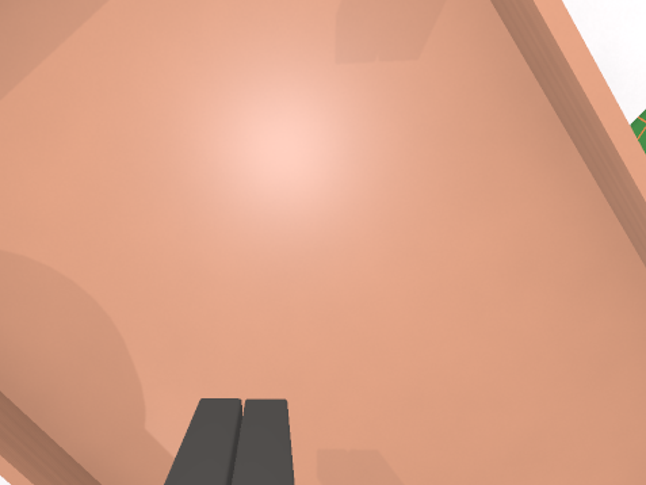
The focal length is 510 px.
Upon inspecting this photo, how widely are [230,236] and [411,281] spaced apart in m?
0.06

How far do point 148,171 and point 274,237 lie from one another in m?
0.04

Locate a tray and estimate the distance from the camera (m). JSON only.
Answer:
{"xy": [290, 248], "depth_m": 0.149}

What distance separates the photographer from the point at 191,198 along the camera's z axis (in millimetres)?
143

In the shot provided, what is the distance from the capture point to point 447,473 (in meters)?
0.17

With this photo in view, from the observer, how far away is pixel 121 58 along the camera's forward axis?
13.2cm

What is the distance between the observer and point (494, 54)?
141 millimetres

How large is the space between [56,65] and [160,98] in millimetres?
28

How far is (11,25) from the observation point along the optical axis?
5.02 inches

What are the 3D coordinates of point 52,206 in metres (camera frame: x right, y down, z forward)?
(-0.077, -0.010, 0.139)

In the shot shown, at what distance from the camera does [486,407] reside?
0.17 m

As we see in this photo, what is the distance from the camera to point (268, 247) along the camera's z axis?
0.15 meters

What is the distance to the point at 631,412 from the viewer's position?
0.570 ft

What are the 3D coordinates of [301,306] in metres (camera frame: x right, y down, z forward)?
(-0.007, 0.020, 0.154)
